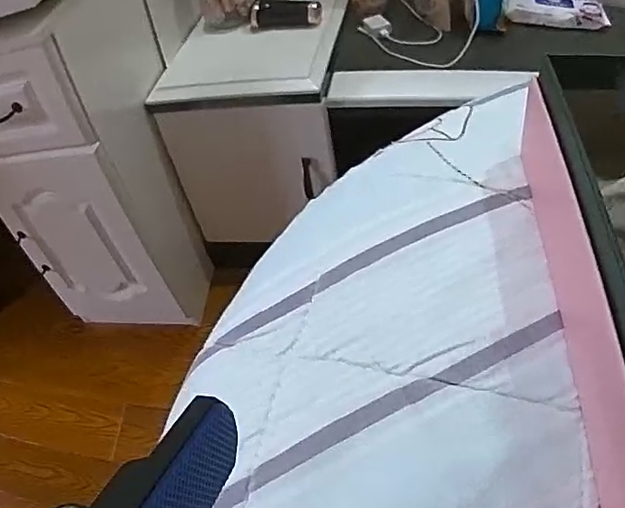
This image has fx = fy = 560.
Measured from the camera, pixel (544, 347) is 0.19 m away.
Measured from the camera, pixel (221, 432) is 0.11 m away.
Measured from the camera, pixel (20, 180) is 0.81 m away.
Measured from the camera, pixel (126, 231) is 0.89 m away.
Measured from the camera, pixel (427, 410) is 0.18 m away.
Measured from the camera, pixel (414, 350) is 0.19 m away.
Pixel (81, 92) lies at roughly 0.70 m from the camera.
